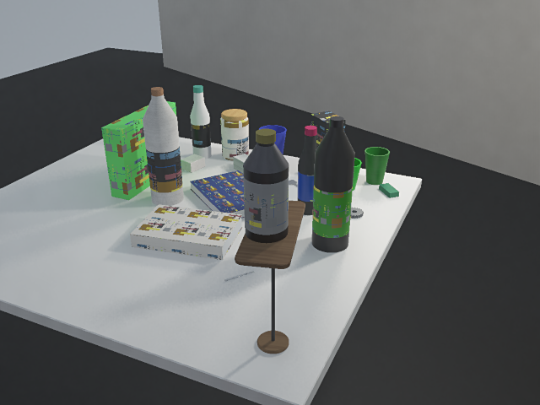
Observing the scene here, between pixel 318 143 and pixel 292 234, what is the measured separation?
804mm

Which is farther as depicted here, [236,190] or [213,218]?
[236,190]

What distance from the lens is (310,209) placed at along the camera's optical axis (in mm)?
1443

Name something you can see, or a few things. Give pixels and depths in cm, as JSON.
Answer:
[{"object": "bottle", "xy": [266, 191], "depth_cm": 82.1}]

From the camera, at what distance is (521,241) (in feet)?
9.50

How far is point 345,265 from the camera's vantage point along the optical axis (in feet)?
4.08

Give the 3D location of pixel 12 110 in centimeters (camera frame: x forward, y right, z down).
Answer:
(490.7, -228.0, -81.7)

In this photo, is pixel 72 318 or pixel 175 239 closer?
pixel 72 318

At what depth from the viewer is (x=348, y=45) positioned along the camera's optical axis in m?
4.27

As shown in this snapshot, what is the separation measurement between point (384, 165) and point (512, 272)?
141.5cm

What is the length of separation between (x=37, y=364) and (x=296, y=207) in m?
1.60

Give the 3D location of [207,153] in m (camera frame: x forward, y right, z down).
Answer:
(1.786, -0.202, -0.156)

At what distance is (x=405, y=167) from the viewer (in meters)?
3.76

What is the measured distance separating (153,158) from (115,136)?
0.12 meters

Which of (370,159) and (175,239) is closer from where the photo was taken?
(175,239)

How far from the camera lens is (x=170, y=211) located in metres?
1.40

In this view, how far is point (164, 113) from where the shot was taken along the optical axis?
139.9 cm

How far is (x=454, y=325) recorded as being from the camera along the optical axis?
2.31 metres
